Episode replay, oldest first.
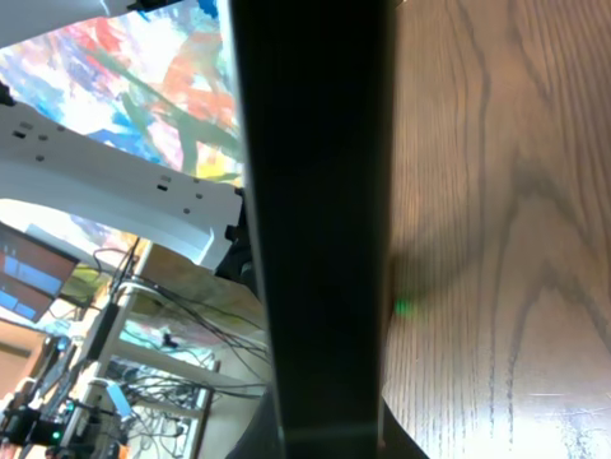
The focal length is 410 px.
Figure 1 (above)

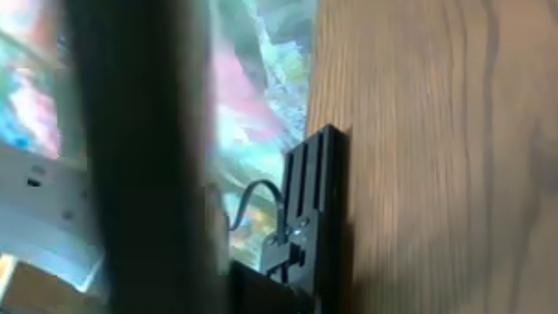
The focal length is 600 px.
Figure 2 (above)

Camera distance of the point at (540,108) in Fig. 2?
Estimated at 402 mm.
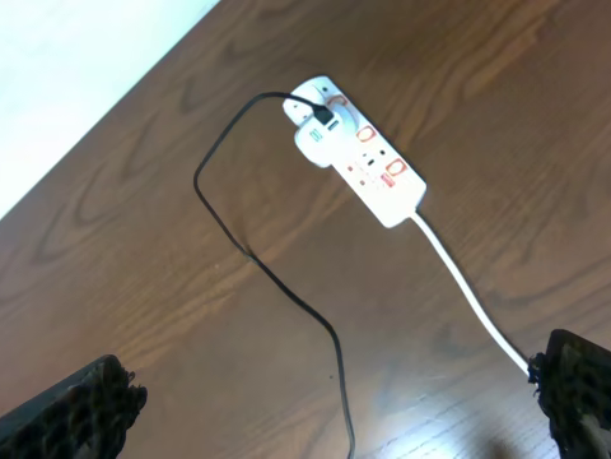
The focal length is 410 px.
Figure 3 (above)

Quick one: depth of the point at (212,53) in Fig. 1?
Depth: 899 mm.
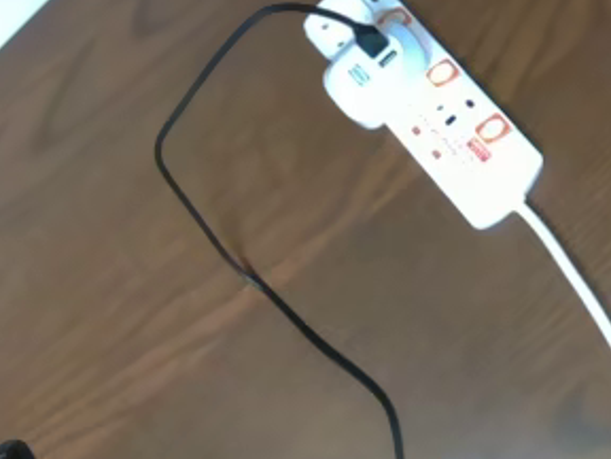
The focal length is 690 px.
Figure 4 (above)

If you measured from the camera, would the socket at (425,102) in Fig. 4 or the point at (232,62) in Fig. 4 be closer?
It looks like the socket at (425,102) in Fig. 4 is nearer.
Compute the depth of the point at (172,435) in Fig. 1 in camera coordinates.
It's roughly 2537 mm from the lens.
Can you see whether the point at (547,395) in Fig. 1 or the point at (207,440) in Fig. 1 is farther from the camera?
The point at (207,440) in Fig. 1 is further away.
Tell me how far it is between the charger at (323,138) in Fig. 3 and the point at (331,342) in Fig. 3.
Straight line: 235 mm.
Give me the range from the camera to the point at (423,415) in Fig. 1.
327 mm or so.
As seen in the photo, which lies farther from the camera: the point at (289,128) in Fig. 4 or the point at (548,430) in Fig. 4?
the point at (289,128) in Fig. 4
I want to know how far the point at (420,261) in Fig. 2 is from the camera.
It's roughly 411 mm from the lens.
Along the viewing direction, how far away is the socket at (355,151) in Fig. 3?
It's about 478 mm away.
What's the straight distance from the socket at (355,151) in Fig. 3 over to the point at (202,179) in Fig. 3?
roughly 222 mm
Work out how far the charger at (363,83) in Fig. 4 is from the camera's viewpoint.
It's about 458 mm away.
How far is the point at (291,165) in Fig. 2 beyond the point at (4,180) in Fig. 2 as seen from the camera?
Looks like 269 mm.
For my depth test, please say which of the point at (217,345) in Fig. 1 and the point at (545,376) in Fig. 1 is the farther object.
The point at (217,345) in Fig. 1 is the farther one.
